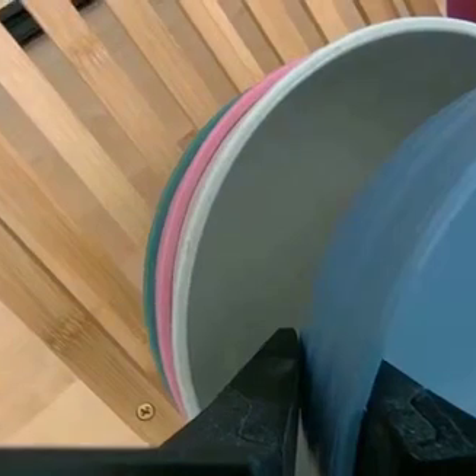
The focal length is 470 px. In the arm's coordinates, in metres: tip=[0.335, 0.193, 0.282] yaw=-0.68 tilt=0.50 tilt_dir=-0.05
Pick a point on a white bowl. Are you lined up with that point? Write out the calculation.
White bowl: pixel (281, 219)
Spot straight below the gripper: (189, 292)
Offset right in the image ≈ 0.021 m
Offset up in the image ≈ 0.033 m
Image right, in the arm's axes = (cos(yaw), sin(yaw)) = (cos(-0.68), sin(-0.68)) = (0.778, -0.629)
Image up, in the arm's axes = (-sin(yaw), cos(yaw)) = (0.629, 0.778)
Move = offset right · image right + offset up · image up = 0.021 · (0.778, -0.629) + 0.033 · (0.629, 0.778) = (0.037, 0.012) m
New position = tip + move = (0.335, 0.193) + (0.037, 0.012) = (0.372, 0.205) m
Distance to move = √(0.037² + 0.012²) = 0.039 m
Lined up (within 0.02 m)? 0.039 ≥ 0.02, so no
